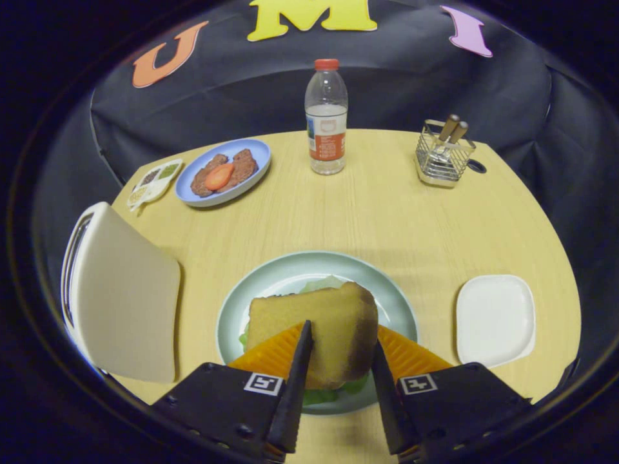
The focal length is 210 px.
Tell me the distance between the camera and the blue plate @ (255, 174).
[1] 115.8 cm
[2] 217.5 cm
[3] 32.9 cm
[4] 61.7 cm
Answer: 3
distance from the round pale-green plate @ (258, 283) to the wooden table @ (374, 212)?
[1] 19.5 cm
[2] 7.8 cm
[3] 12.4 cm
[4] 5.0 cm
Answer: 1
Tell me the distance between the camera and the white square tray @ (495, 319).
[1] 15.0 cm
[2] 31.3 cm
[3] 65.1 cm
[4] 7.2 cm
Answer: 1
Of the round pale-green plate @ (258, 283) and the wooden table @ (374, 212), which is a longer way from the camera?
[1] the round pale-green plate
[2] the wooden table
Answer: 2
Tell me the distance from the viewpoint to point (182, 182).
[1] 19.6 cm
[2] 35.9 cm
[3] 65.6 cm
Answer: 2
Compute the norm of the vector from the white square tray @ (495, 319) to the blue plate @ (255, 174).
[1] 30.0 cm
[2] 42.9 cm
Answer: 2
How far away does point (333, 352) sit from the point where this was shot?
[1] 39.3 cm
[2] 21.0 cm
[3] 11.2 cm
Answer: 3
